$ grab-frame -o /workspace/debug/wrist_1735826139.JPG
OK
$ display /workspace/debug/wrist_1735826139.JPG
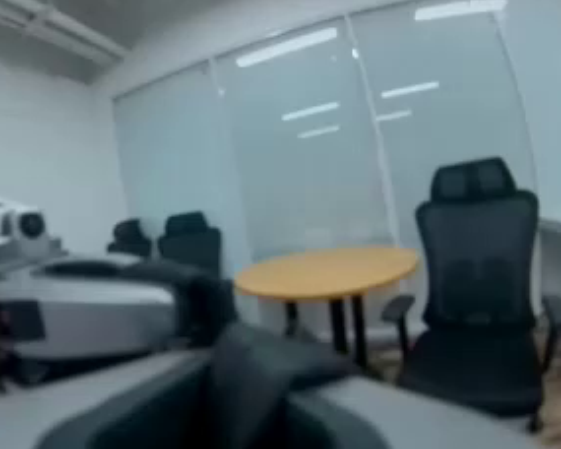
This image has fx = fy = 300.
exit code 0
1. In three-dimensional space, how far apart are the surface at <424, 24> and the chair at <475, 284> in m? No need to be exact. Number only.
1.8
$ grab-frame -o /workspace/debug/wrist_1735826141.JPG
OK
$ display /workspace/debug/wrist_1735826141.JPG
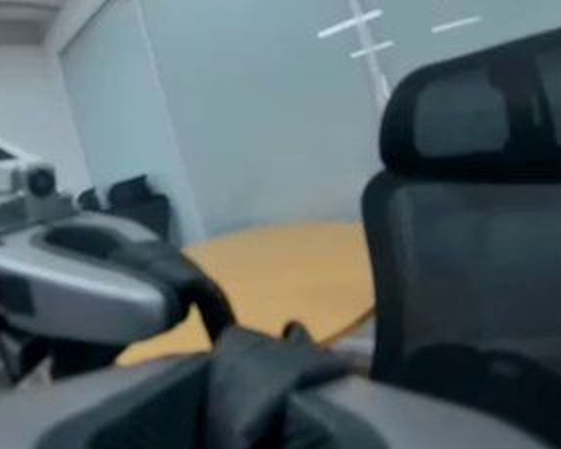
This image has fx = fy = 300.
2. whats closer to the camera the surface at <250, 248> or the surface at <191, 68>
surface at <250, 248>
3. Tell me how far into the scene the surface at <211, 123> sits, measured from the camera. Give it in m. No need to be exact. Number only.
1.4
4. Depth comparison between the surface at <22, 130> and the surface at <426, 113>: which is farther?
surface at <22, 130>
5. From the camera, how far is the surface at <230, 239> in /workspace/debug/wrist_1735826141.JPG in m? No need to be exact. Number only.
1.3
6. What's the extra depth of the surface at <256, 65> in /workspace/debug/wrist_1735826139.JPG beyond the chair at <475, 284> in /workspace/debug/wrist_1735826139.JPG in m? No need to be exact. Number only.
0.9
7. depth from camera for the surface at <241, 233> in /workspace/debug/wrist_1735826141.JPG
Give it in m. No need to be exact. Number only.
1.4
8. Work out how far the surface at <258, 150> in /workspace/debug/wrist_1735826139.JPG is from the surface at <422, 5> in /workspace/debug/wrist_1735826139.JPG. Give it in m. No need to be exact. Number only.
1.6
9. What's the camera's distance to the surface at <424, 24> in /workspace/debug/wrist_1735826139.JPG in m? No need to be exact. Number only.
1.8
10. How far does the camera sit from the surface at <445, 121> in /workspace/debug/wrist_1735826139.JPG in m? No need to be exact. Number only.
1.9
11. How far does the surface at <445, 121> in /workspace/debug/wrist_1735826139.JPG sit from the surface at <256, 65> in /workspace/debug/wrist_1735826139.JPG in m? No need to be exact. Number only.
1.4
